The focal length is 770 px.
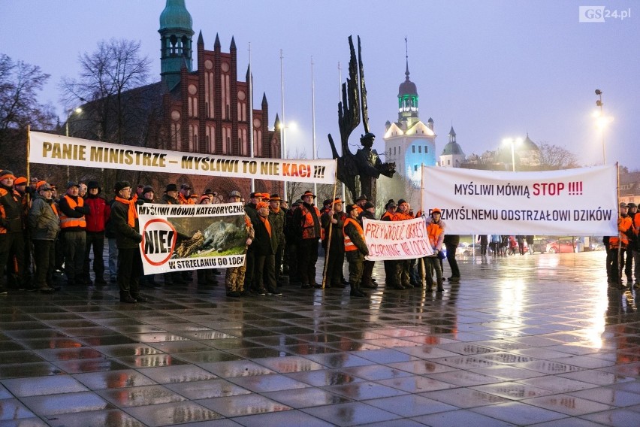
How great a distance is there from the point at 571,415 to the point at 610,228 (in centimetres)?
1027

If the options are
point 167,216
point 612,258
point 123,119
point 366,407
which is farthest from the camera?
point 123,119

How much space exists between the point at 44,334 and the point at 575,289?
1047 cm

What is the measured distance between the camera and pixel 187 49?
76.3m

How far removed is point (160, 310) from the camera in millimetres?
10664

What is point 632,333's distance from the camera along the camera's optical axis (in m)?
9.41

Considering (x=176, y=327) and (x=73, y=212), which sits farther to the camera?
(x=73, y=212)

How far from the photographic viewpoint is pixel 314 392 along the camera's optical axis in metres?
6.16

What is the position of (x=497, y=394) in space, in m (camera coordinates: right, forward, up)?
(1.44, 6.20, -1.46)

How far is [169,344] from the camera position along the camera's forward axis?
26.2 ft

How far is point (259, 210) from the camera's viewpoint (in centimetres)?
1298

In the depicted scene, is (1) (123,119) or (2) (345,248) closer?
(2) (345,248)

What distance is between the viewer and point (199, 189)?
66875 mm

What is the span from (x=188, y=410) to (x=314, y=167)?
9035 millimetres

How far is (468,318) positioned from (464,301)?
2074mm

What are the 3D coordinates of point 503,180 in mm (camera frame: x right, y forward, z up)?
(3750, 15641, 683)

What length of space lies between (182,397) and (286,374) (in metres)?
1.17

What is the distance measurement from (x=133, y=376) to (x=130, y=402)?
85 cm

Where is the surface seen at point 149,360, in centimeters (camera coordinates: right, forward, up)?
(-159, 716, -137)

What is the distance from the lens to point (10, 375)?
632 cm

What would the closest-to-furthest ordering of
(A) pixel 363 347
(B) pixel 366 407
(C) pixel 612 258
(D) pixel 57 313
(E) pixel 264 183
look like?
(B) pixel 366 407, (A) pixel 363 347, (D) pixel 57 313, (C) pixel 612 258, (E) pixel 264 183

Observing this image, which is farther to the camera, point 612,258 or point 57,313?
point 612,258

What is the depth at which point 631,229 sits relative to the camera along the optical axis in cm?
1528
